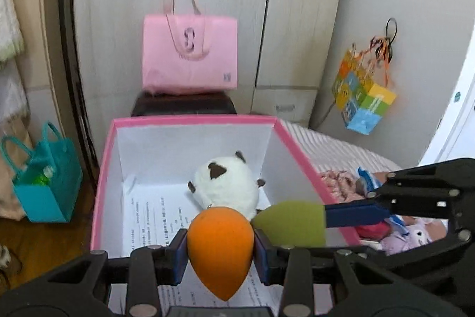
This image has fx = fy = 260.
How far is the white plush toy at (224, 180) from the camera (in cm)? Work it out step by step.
Real span: about 8.2 cm
Endpoints: (194, 173), (261, 190)
Apparent span = sqrt((261 - 194)^2 + (190 - 173)^2) = 69 px
Distance = focal length * real span / apparent span = 260 * 8.2 / 69 = 30.9 cm
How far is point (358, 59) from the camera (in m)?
0.76
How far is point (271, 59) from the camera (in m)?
1.00
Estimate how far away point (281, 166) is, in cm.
31.6
